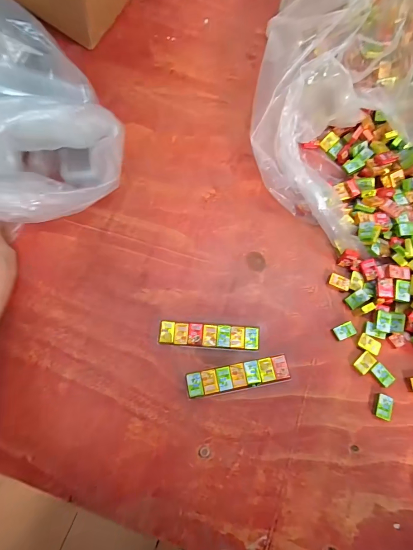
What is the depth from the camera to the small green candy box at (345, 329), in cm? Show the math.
Edge pixels: (334, 336), (354, 326)
Real size parallel to the image plane: about 2.7 cm
Size in the image = sqrt((354 - 334)^2 + (336 - 326)^2) = 22 px
Focal length: about 290 px
Depth = focal length * real size / size in the image = 290 * 2.7 / 22 = 35.6 cm
